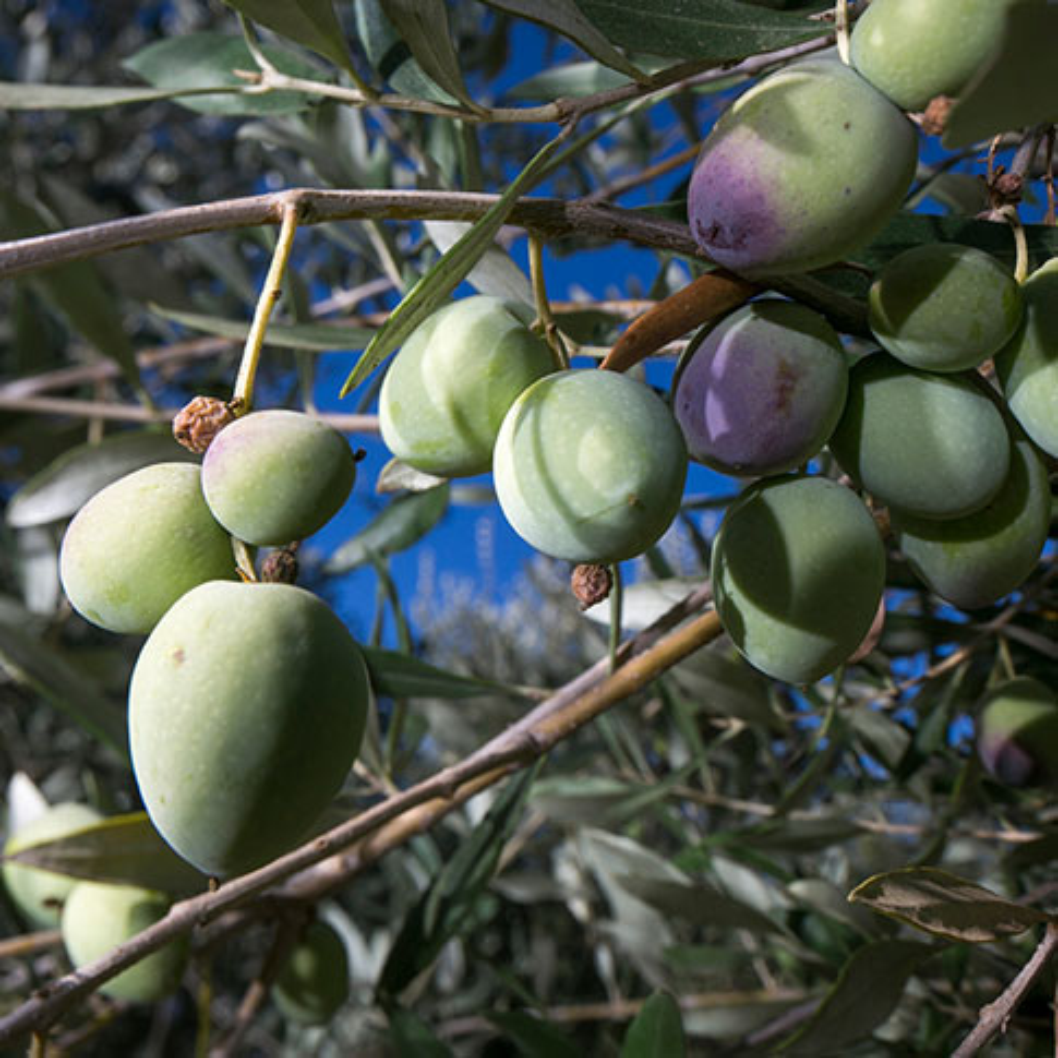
the narrow green leaf at (448, 271) depth from viewpoint: 14.9 centimeters
the point at (751, 328) observed depth: 15.3 centimeters
the olive stem at (265, 306) range from camera: 14.7 centimeters
range to the ripening olive at (245, 720): 13.6 centimeters
the point at (764, 347) distance from viewpoint: 15.1 centimeters
the point at (278, 509) distance from viewpoint: 14.7 centimeters
lens-to-point at (736, 184) distance: 14.3 centimeters
